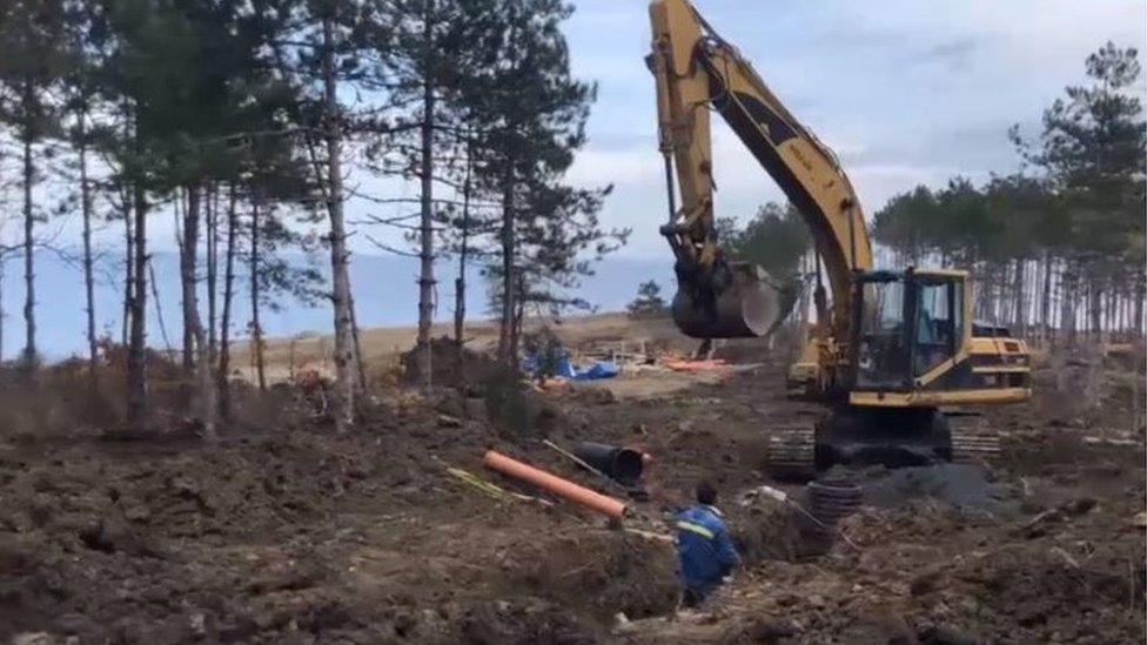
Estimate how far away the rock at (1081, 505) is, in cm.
1353.1
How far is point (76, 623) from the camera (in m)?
9.33
